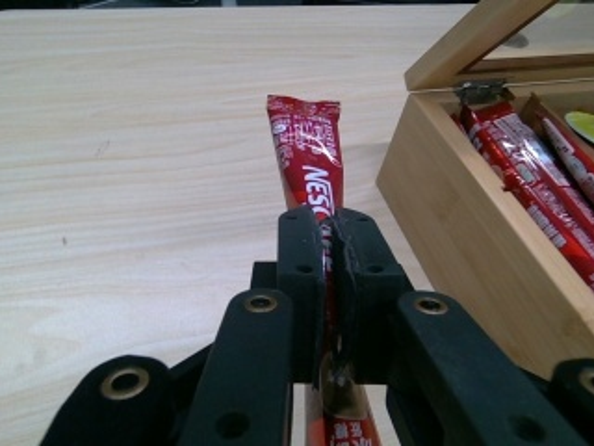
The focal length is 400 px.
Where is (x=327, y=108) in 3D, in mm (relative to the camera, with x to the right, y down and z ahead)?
(10, -37, 131)

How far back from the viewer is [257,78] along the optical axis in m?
0.356

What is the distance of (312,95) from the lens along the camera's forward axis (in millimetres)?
350

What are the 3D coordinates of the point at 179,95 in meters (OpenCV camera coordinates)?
(-0.097, -0.105, 0.328)

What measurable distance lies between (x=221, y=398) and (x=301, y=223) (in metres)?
0.050

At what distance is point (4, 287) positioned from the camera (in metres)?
0.207

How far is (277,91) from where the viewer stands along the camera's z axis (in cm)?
34.7

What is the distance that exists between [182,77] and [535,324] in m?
0.314

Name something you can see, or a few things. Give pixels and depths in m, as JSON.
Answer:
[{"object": "red Nescafe sachet", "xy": [310, 157], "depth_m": 0.115}]

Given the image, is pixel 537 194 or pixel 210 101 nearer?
pixel 537 194

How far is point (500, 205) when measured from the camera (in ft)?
0.596

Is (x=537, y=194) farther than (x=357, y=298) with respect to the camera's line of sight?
Yes

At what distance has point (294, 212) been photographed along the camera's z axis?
0.326 ft

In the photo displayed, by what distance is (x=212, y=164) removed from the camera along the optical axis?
0.282 m

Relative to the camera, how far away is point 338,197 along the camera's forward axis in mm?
111

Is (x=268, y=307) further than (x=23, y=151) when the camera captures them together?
No

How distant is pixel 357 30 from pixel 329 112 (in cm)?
36.1

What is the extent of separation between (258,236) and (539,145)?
165 millimetres
